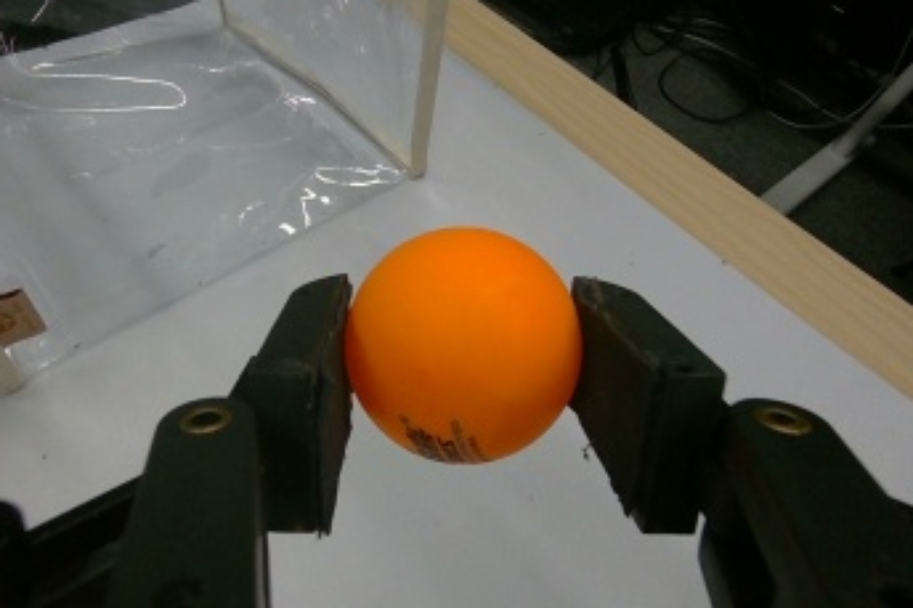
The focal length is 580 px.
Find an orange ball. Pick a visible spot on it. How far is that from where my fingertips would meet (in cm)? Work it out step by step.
Where the fingertips would meet: at (458, 322), depth: about 11.2 cm
Orange ball: at (463, 343), depth: about 7.1 cm
Forward = object depth - fingertip depth = 7.1 - 11.2 = -4.1 cm
Right of the fingertips: about -0.3 cm
Down from the fingertips: about 0.0 cm
Straight-line distance = sqrt(forward^2 + right^2 + down^2) = sqrt((-4.1)^2 + (-0.3)^2 + 0.0^2) = 4.1 cm
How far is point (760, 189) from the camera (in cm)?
133.4
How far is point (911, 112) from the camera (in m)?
1.394
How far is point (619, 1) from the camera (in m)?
1.512
